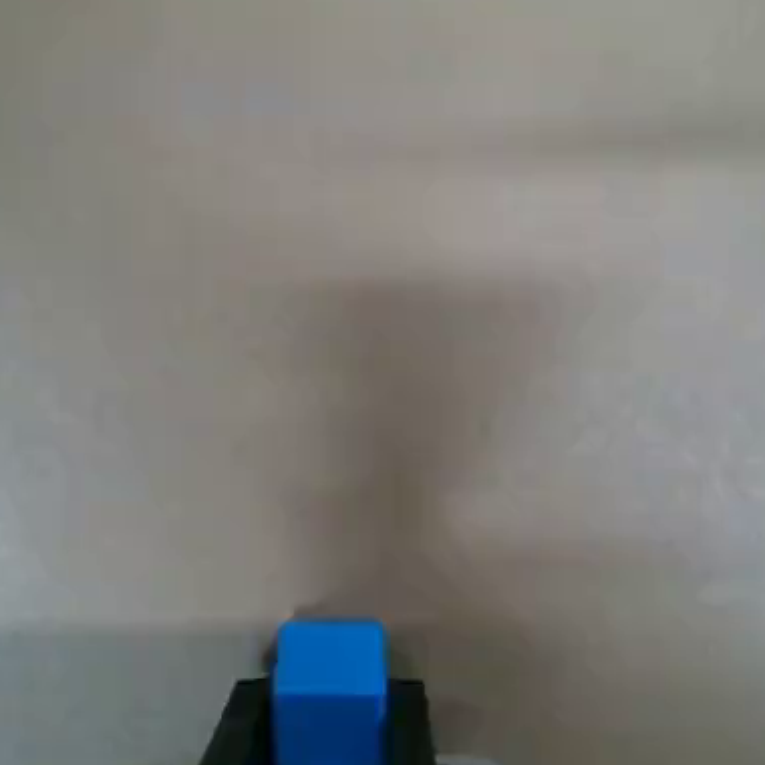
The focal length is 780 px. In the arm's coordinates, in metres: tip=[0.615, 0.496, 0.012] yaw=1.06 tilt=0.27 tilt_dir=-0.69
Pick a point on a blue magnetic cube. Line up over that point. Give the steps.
Blue magnetic cube: pixel (331, 663)
Where the gripper would land: (334, 713)
Gap right in the picture ≈ 0.000 m
Gap up in the picture ≈ 0.020 m
Picture right, in the arm's axes = (cos(yaw), sin(yaw)) = (cos(1.06), sin(1.06)) = (0.489, 0.872)
Picture up, in the arm's axes = (-sin(yaw), cos(yaw)) = (-0.872, 0.489)
Move = gap right × picture right + gap up × picture up = 0.000 × (0.489, 0.872) + 0.020 × (-0.872, 0.489) = (-0.017, 0.010) m
Target = tip + move = (0.615, 0.496) + (-0.017, 0.010) = (0.598, 0.506) m
Distance to move = √((-0.017)² + 0.010²) = 0.01972 m
Lined up before moving (within 0.02 m)? 0.01972 < 0.02, so yes
